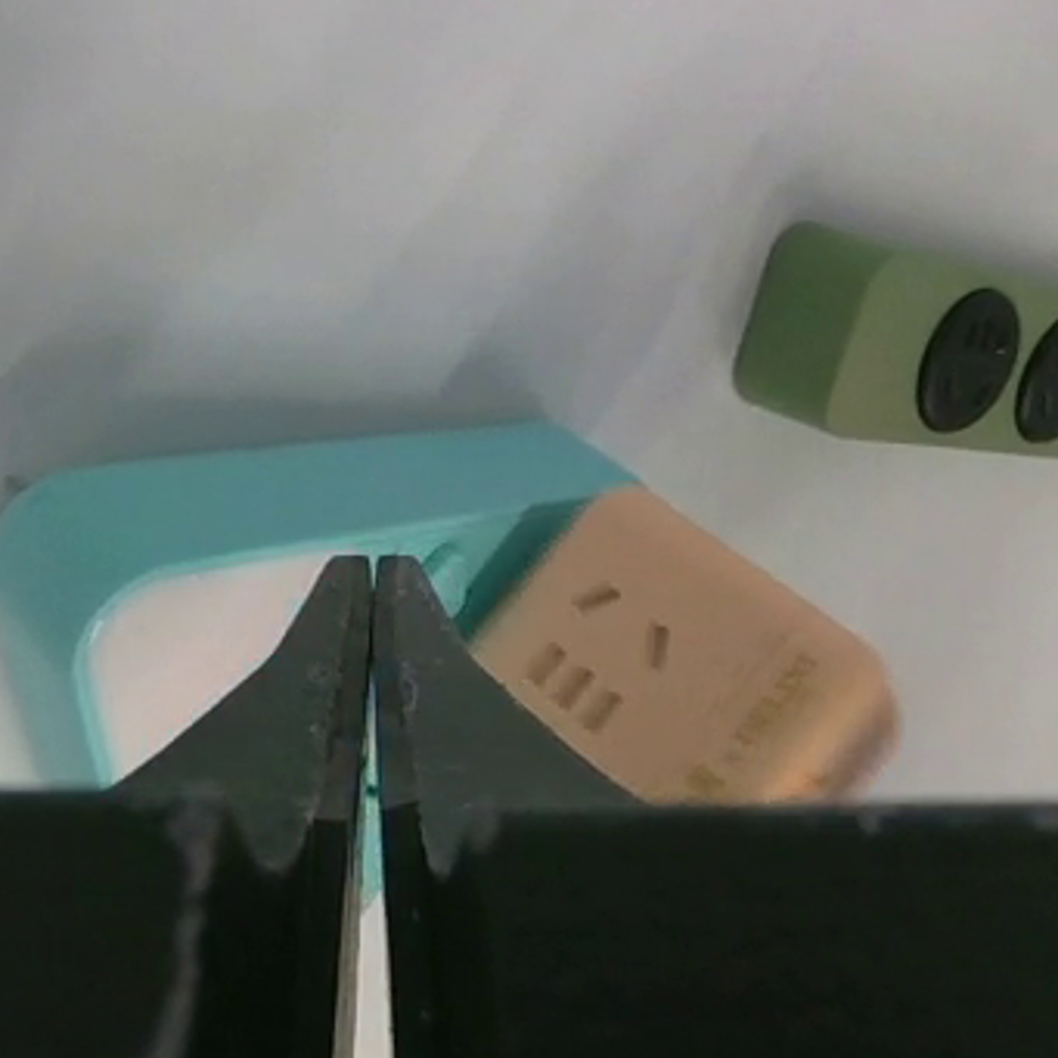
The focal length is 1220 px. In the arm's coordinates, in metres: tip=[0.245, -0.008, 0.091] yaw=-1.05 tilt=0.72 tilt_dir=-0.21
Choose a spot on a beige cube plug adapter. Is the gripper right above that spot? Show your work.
Beige cube plug adapter: pixel (687, 671)
Spot straight below the gripper: (127, 379)
Offset right in the image ≈ 0.065 m
Offset up in the image ≈ -0.041 m
Image right, in the arm's axes = (cos(yaw), sin(yaw)) = (cos(-1.05), sin(-1.05)) = (0.498, -0.867)
Image up, in the arm's axes = (-sin(yaw), cos(yaw)) = (0.867, 0.498)
Move = offset right · image right + offset up · image up = 0.065 · (0.498, -0.867) + (-0.041) · (0.867, 0.498) = (-0.003, -0.077) m
Goal = tip + move = (0.245, -0.008) + (-0.003, -0.077) = (0.242, -0.085) m
Distance to move = √((-0.003)² + (-0.077)²) = 0.077 m
Lined up (within 0.02 m)? 0.077 ≥ 0.02, so no
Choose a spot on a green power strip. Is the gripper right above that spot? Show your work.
Green power strip: pixel (873, 339)
Spot straight below the gripper: (127, 379)
Offset right in the image ≈ 0.162 m
Offset up in the image ≈ -0.011 m (measured in the arm's xy plane; from this camera angle, the point appears above the landing spot)
Image right, in the arm's axes = (cos(yaw), sin(yaw)) = (cos(-1.05), sin(-1.05)) = (0.498, -0.867)
Image up, in the arm's axes = (-sin(yaw), cos(yaw)) = (0.867, 0.498)
Move = offset right · image right + offset up · image up = 0.162 · (0.498, -0.867) + (-0.011) · (0.867, 0.498) = (0.071, -0.146) m
Goal = tip + move = (0.245, -0.008) + (0.071, -0.146) = (0.316, -0.154) m
Distance to move = √(0.071² + (-0.146)²) = 0.162 m
Lined up (within 0.02 m)? 0.162 ≥ 0.02, so no
